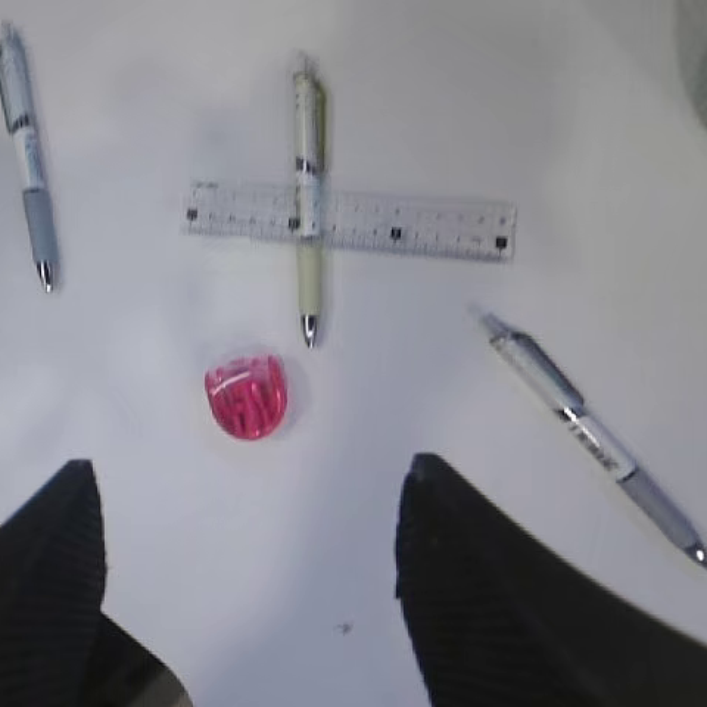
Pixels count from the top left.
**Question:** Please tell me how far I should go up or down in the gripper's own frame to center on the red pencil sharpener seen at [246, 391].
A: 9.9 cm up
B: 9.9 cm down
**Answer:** B

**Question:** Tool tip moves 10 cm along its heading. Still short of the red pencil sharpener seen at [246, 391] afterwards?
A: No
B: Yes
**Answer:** B

